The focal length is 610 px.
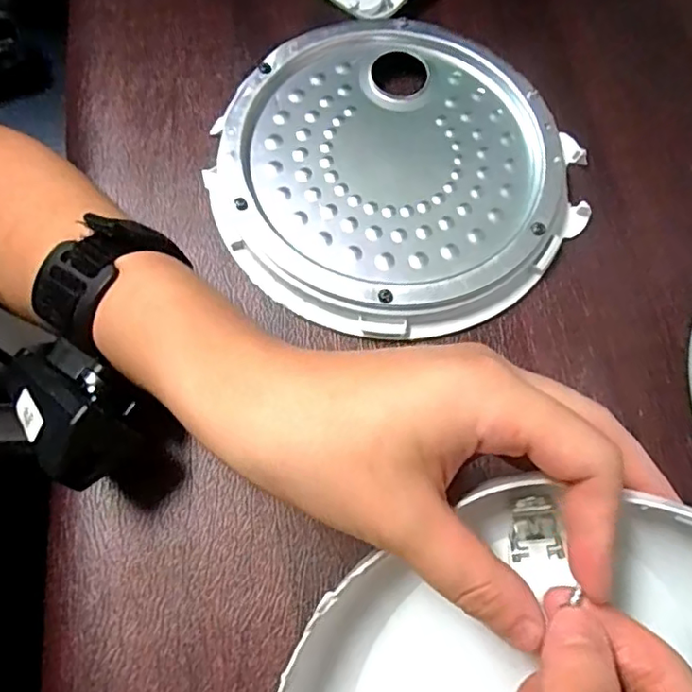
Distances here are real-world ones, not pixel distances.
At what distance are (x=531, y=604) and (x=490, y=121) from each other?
0.860 feet

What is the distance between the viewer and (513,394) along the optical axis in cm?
17.1

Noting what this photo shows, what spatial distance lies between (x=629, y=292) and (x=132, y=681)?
300 millimetres

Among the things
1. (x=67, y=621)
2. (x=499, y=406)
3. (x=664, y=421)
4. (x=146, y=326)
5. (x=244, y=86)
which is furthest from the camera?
(x=244, y=86)

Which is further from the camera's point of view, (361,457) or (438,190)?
(438,190)

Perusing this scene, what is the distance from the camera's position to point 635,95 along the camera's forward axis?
0.373 m

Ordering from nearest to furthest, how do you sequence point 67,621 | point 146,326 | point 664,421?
point 146,326 → point 67,621 → point 664,421

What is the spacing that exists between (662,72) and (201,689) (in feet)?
1.424

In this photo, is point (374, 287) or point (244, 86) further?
point (244, 86)

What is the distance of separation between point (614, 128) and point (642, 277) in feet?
0.335

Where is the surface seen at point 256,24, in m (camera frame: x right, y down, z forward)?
(-0.058, -0.208, 0.383)

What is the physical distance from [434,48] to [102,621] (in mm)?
341

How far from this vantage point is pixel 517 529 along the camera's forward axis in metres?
0.220

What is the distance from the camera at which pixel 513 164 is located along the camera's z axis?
1.096ft

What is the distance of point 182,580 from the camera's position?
10.92 inches

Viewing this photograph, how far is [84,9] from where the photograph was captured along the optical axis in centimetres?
39.6

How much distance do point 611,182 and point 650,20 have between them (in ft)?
0.485

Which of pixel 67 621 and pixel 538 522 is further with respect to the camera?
pixel 67 621

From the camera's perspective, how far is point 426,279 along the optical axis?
0.999 feet

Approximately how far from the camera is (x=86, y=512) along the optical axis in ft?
0.933

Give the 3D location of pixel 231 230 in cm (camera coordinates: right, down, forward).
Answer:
(-6.0, -6.1, 31.7)

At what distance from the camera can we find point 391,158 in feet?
1.088

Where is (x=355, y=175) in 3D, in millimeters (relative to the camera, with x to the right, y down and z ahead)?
(6, -93, 327)
